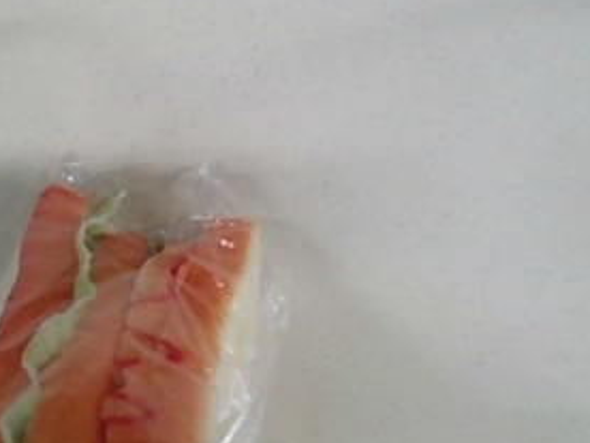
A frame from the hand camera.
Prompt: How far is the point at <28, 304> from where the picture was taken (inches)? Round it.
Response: 6

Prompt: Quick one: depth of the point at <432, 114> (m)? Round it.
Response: 0.21

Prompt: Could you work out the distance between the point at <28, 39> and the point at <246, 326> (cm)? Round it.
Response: 9

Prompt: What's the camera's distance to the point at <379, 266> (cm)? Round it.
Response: 21

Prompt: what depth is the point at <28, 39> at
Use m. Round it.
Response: 0.19

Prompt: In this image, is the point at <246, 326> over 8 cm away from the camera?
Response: yes

